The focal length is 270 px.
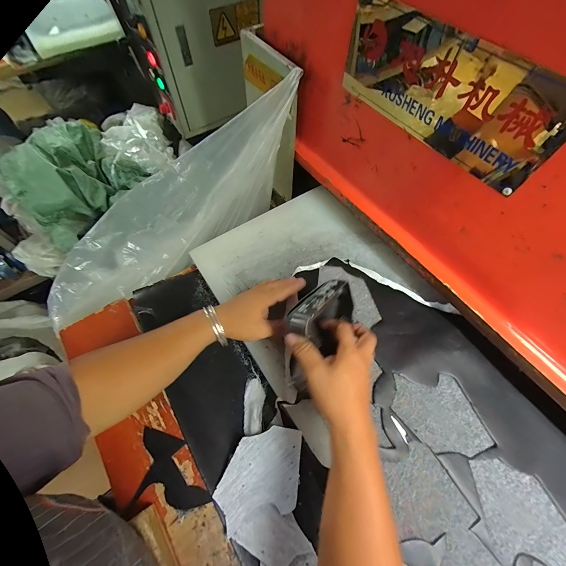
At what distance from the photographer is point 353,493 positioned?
0.249m

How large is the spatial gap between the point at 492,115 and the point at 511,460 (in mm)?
425

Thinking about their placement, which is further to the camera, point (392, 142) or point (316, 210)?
point (316, 210)

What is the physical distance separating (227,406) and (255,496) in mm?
121

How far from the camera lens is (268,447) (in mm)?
364

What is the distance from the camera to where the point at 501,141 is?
27.2 cm

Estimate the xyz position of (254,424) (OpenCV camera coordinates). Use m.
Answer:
(-0.041, 0.207, 0.387)

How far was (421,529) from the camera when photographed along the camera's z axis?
0.322 m

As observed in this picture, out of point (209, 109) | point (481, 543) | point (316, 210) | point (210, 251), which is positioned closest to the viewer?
point (481, 543)

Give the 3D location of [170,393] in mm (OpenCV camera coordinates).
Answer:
(-171, 168, 402)

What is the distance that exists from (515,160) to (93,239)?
668 millimetres

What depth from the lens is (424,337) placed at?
0.425 meters

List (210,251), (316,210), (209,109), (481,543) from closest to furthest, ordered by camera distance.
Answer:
1. (481,543)
2. (210,251)
3. (316,210)
4. (209,109)

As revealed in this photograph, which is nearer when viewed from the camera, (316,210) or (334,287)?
(334,287)

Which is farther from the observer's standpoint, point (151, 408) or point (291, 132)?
point (291, 132)

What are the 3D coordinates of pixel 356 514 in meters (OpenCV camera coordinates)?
(0.067, 0.211, 0.242)

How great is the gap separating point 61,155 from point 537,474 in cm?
126.8

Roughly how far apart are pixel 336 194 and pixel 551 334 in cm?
37.5

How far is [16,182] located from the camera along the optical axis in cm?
80.8

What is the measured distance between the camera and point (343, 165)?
475 mm

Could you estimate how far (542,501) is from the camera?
0.335 metres

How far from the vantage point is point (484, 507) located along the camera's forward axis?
332mm

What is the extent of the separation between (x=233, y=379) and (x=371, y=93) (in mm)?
464
